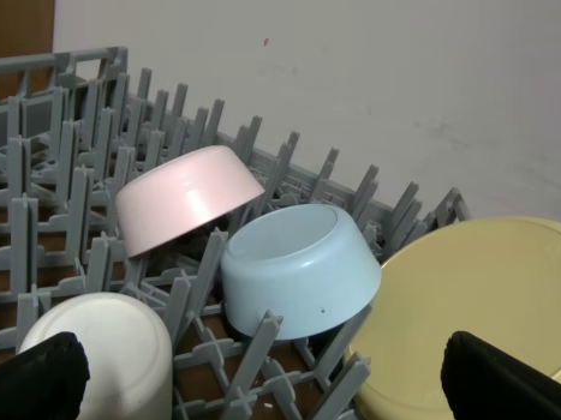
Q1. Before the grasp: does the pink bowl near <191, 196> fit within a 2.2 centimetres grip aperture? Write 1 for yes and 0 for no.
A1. 0

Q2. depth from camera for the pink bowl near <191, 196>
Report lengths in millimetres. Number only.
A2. 257

